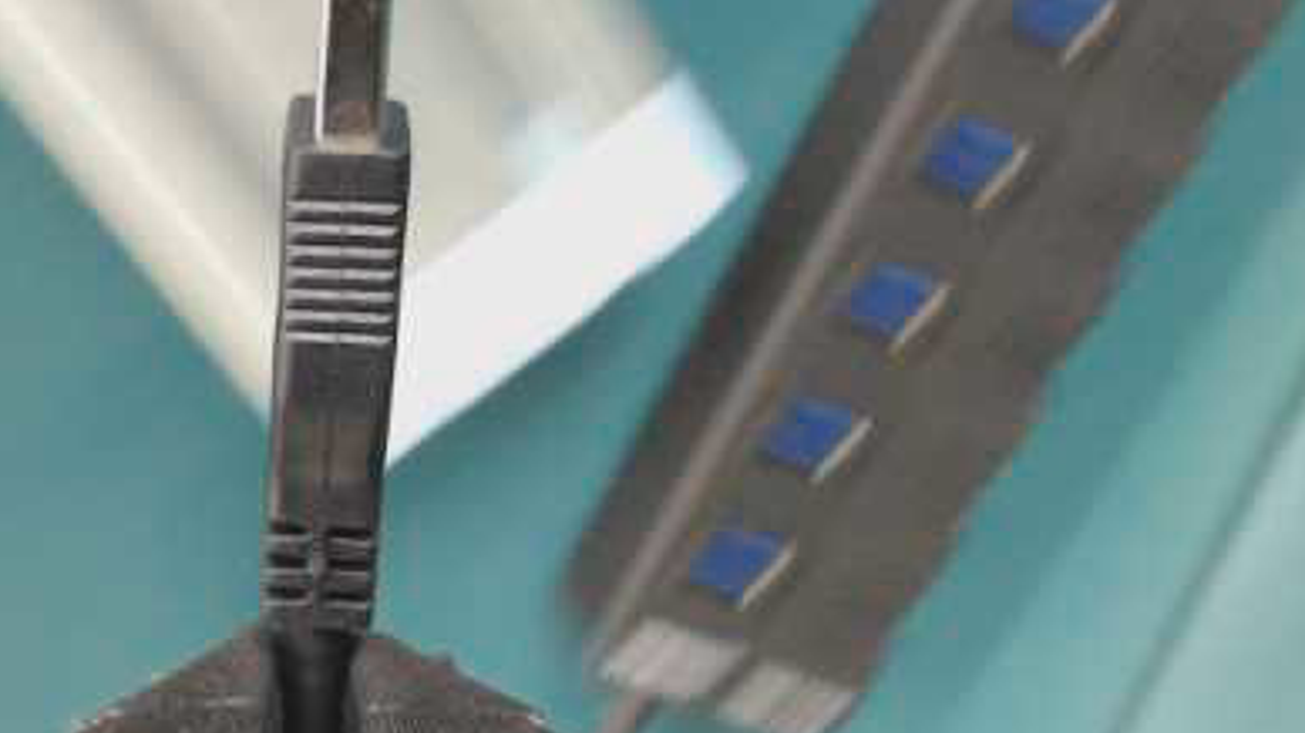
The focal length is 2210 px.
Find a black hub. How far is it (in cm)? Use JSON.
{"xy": [936, 250], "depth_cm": 28.5}
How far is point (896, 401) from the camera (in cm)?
29.5
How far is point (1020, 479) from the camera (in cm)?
32.9
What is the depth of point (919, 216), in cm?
28.2
